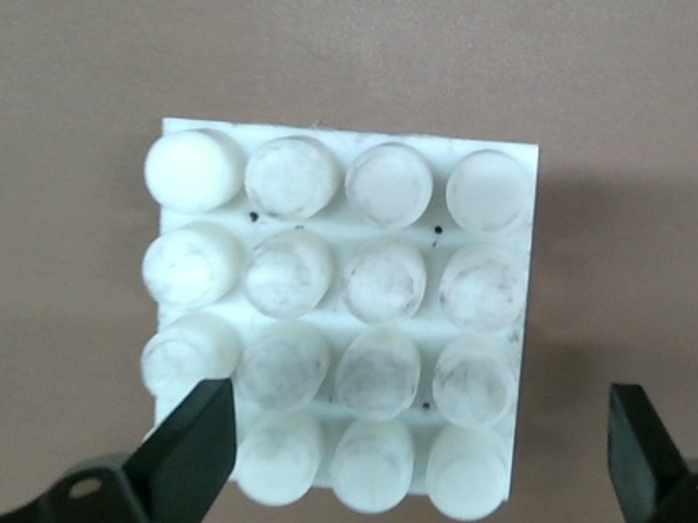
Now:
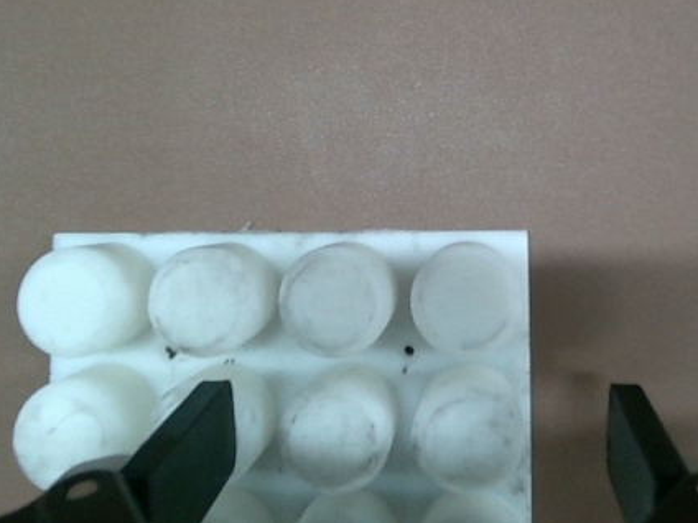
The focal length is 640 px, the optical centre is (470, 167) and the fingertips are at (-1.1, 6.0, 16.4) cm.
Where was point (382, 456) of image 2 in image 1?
[417, 303]
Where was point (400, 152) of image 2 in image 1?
[442, 73]
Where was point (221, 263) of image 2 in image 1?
[303, 152]
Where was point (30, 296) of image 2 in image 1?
[154, 166]
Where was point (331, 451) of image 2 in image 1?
[380, 296]
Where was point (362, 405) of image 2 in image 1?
[404, 265]
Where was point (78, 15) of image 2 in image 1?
out of view
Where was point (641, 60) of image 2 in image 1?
[644, 13]
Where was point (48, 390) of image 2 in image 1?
[168, 237]
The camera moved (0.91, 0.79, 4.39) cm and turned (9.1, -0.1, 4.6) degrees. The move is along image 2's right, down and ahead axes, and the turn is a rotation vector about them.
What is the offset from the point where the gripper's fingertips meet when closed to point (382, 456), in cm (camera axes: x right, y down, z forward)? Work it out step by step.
Match in image 1: (417, 303)
Lens distortion: small
Without the rotation = (417, 303) rotated by (-9.1, 0.1, -4.6) degrees = (431, 418)
Disparity in x = 431 - 382 = 49 px
Pixels from centre = 431 - 470 = -39 px
Depth = (focal length * move right - pixels from centre * move ahead) / disparity = (640 * 0.91 - (-39) * 4.39) / 49 = (582.4 - (-171.21)) / 49 = 753.61 / 49 = 15.4 cm
Right of the camera = (x - centre x) * depth / focal length = (382 - 470) * 15.4 / 640 = -2.1 cm
Down from the camera = (y - centre y) * depth / focal length = (456 - 167) * 15.4 / 640 = 7.0 cm
Offset = (right, down, depth) - fingertips = (-2.1, 7.0, 15.4) - (-1.1, 6.0, 16.4) = (-1.0, 1.0, -1.0) cm
Between the fingers? yes
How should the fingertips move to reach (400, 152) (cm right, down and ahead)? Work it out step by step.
Match in image 1: (442, 73)
Lens distortion: small
Without the rotation = (442, 73) rotated by (-9.1, 0.1, -4.6) degrees = (440, 178)
Disparity in x = 440 - 400 = 40 px
Pixels from centre = 440 - 470 = -30 px
Depth = (focal length * move right - pixels from centre * move ahead) / disparity = (640 * 0.91 - (-30) * 4.39) / 40 = (582.4 - (-131.7)) / 40 = 714.1 / 40 = 17.9 cm
Right of the camera = (x - centre x) * depth / focal length = (400 - 470) * 17.9 / 640 = -2.0 cm
Down from the camera = (y - centre y) * depth / focal length = (152 - 167) * 17.9 / 640 = -0.4 cm
Offset = (right, down, depth) - fingertips = (-2.0, -0.4, 17.9) - (-1.1, 6.0, 16.4) = (-0.9, -6.4, 1.5) cm
Between the fingers? no
